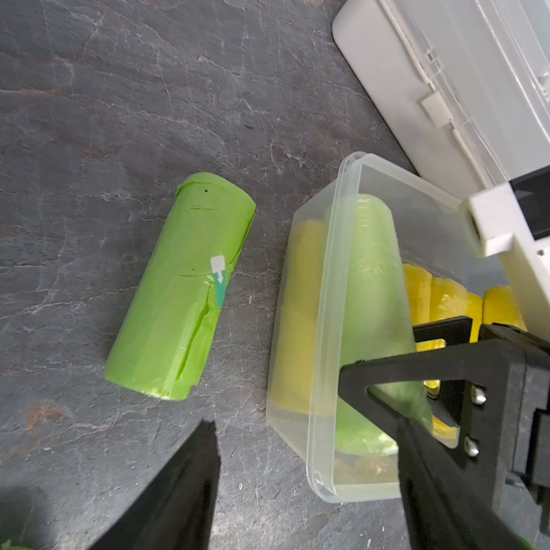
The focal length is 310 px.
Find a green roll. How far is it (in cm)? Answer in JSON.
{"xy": [157, 358], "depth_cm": 16.3}
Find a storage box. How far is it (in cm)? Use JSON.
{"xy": [466, 71], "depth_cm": 27.5}
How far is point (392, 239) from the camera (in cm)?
20.2
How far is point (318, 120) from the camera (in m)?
0.302
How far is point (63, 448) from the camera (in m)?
0.173
